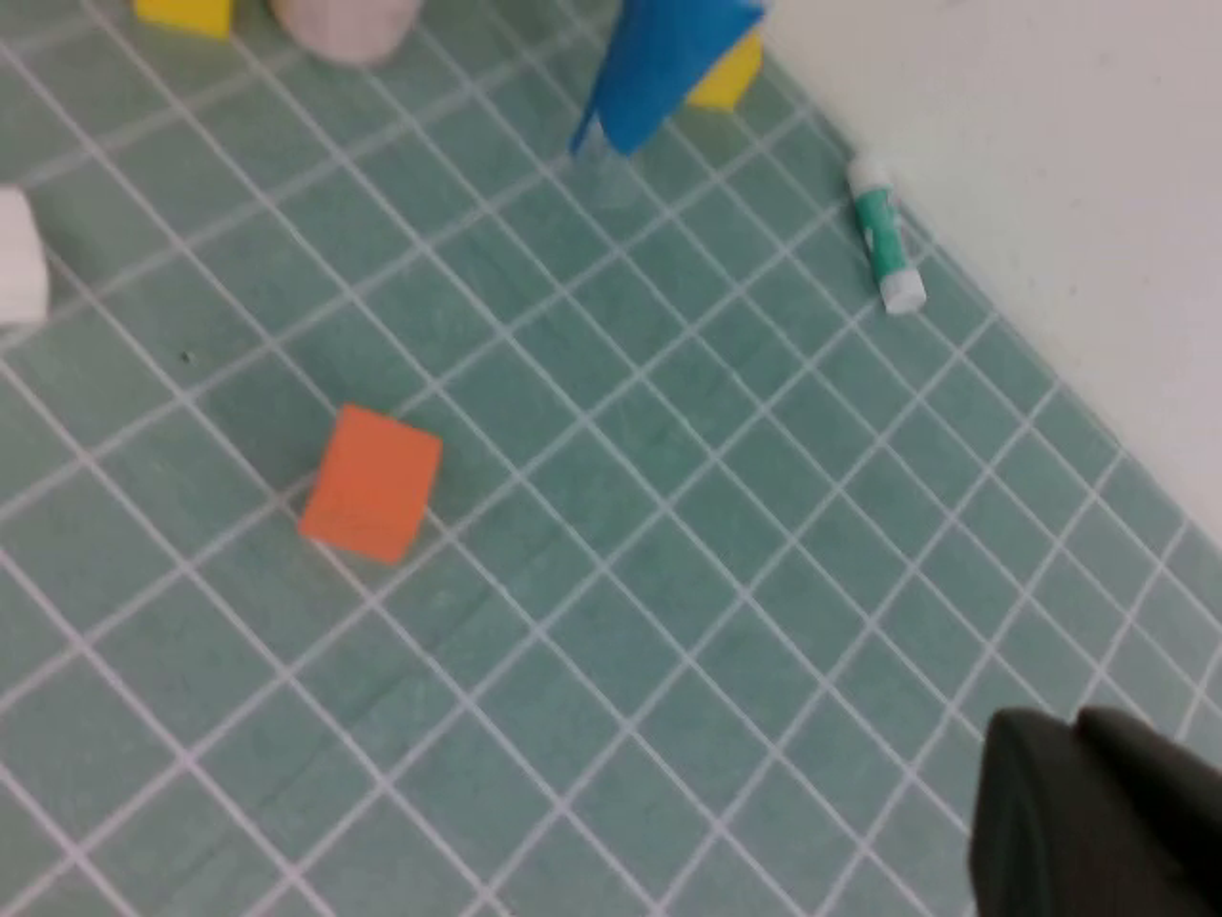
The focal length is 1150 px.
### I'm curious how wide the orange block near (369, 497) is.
3.7 cm

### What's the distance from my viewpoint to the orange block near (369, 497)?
38.7 cm

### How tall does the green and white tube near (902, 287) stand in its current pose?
1.8 cm

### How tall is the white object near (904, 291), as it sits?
1.8 cm

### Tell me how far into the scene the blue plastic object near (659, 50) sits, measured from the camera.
47.6 cm

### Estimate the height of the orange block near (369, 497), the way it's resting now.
3.8 cm

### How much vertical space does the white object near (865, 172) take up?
1.7 cm

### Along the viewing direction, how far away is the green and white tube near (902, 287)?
59.0 cm

